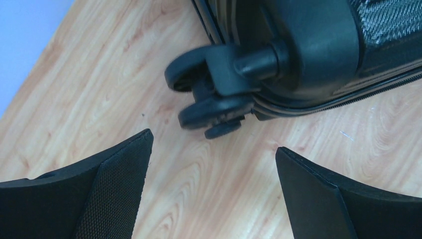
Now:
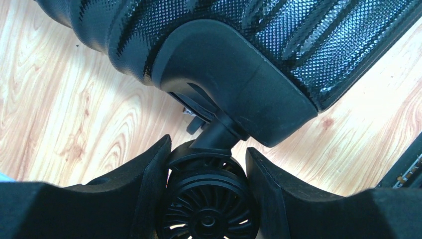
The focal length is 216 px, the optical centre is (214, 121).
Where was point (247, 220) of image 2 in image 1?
moved
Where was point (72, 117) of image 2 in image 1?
hidden
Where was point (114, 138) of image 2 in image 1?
[166, 209]
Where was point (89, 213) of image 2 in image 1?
on the gripper
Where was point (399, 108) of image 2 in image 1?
out of view
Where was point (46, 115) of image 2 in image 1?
hidden
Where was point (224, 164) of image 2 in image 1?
moved
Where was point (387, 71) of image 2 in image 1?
out of view
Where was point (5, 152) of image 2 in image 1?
hidden
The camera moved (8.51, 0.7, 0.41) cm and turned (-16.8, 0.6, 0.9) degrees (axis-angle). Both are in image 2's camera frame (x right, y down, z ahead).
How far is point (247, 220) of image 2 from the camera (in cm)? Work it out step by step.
Same point in image 1: it moved, so can't triangulate
Depth: about 10.5 cm
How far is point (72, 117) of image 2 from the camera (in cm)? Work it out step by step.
Same point in image 1: hidden, so can't triangulate
Depth: about 33.6 cm
